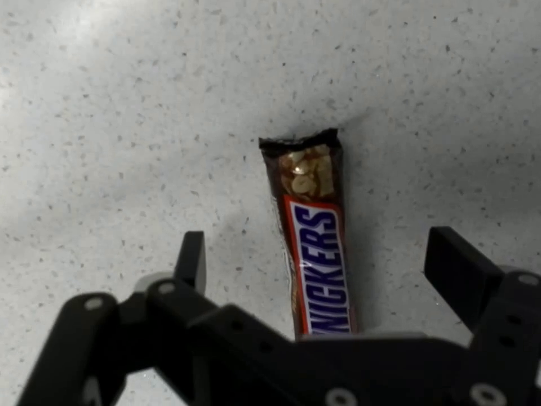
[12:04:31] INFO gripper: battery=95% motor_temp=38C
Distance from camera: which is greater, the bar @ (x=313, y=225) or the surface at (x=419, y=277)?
Looking at the bar @ (x=313, y=225) and the surface at (x=419, y=277), the one further back is the surface at (x=419, y=277).
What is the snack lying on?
A speckled pale surface
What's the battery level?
The battery level is 95%.
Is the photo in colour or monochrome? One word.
Colour
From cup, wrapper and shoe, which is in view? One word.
Wrapper
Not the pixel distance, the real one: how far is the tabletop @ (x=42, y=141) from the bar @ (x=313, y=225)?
The distance of the tabletop @ (x=42, y=141) from the bar @ (x=313, y=225) is about 12.8 centimeters.
